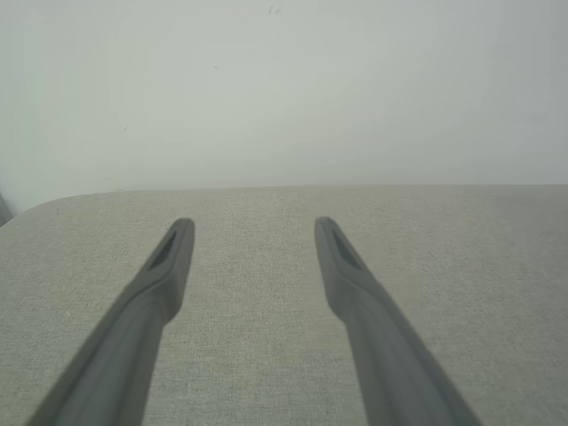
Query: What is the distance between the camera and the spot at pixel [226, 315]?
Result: 26.0 centimeters
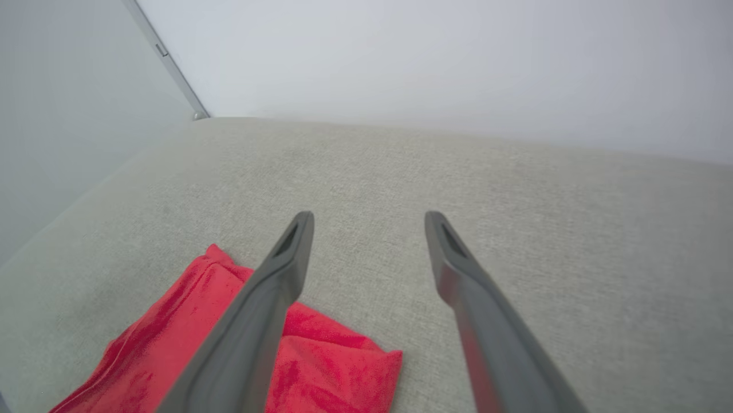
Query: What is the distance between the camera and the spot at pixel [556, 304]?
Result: 20.3 centimeters
